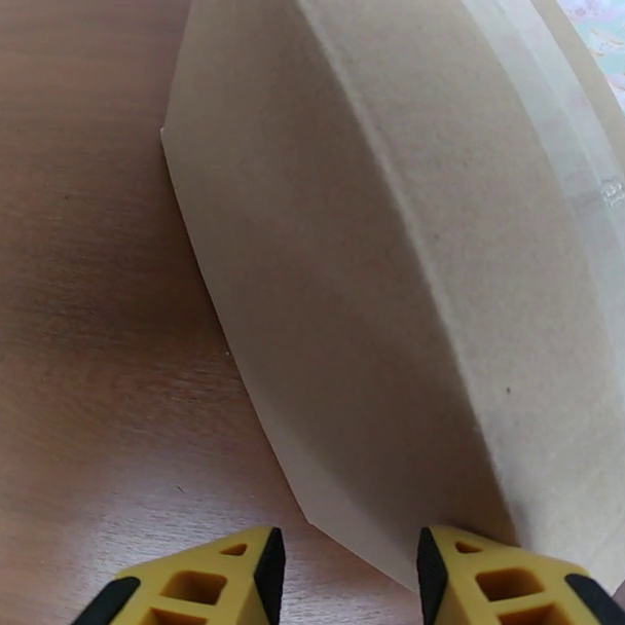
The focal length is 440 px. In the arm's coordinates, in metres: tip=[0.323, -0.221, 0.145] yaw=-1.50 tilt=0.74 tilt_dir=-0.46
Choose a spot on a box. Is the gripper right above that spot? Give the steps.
Box: at (418, 198)
Spot straight below the gripper: (246, 452)
Gap right in the image ~ -0.005 m (as if seen from straight overhead; perspective puts the point's pixel right of the landing spot)
Gap up in the image ~ 0.067 m
Image right, in the arm's axes = (cos(yaw), sin(yaw)) = (cos(-1.50), sin(-1.50)) = (0.071, -0.997)
Image up, in the arm's axes = (-sin(yaw), cos(yaw)) = (0.997, 0.071)
Move = gap right * image right + gap up * image up = -0.005 * (0.071, -0.997) + 0.067 * (0.997, 0.071) = (0.066, 0.010) m
Target = tip + move = (0.323, -0.221) + (0.066, 0.010) = (0.389, -0.211) m
Distance to move = sqrt(0.066**2 + 0.010**2) = 0.067 m
Lined up (within 0.02 m)? 0.067 >= 0.02, so no
